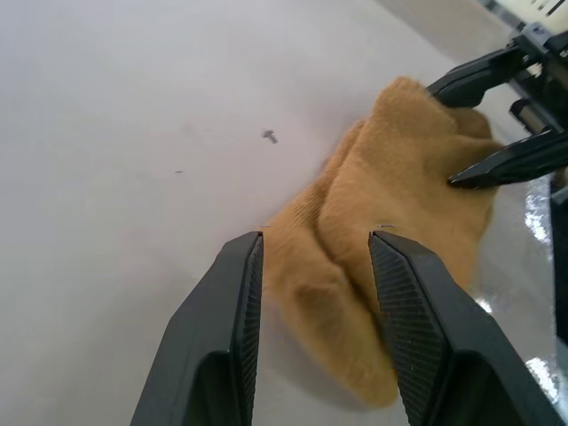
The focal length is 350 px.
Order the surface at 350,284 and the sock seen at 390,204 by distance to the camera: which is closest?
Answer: the surface at 350,284
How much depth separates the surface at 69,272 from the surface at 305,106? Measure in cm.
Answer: 9.5 cm
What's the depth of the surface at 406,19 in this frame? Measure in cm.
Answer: 36.4 cm
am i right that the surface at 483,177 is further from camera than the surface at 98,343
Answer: yes
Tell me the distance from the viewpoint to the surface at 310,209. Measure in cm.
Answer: 15.8 cm
